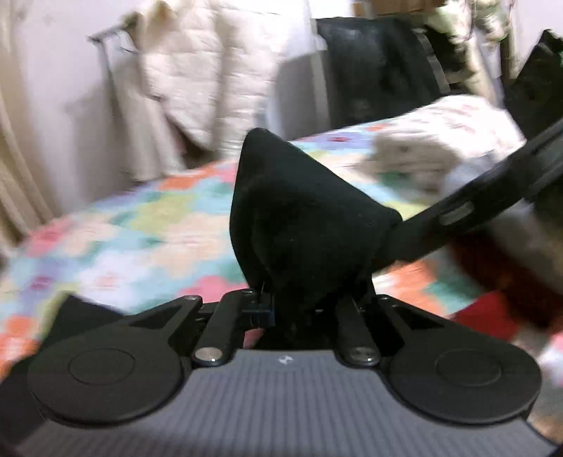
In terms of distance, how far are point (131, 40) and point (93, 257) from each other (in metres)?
0.756

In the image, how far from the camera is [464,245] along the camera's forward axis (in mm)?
288

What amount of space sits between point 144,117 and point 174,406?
33.73 inches

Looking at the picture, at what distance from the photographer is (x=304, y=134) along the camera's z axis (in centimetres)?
126.4

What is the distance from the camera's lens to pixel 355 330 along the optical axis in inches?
2.86

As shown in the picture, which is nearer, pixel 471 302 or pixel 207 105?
pixel 471 302

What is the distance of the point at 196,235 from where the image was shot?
0.435 metres

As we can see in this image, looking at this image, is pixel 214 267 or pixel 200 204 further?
pixel 200 204

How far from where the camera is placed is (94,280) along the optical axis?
0.371 metres

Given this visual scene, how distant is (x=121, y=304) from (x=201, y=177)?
1.283ft

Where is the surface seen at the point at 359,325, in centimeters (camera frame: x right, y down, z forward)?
(2.3, 3.2, 7.5)

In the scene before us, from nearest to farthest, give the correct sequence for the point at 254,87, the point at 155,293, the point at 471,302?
1. the point at 471,302
2. the point at 155,293
3. the point at 254,87

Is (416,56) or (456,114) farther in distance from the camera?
(416,56)

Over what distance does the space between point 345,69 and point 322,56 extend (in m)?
0.122

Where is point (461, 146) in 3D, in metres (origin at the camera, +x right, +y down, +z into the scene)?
(0.288, -0.124, 0.343)

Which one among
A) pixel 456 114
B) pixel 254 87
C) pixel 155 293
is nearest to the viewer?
pixel 155 293

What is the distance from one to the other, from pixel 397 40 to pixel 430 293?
109.5 centimetres

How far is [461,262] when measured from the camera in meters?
0.281

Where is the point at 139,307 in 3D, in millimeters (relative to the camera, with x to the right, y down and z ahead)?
(-202, 119, 318)

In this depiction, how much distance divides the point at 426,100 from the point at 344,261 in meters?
1.180

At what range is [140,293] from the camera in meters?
0.341

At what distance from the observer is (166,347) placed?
6.2cm

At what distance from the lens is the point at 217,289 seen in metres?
0.332
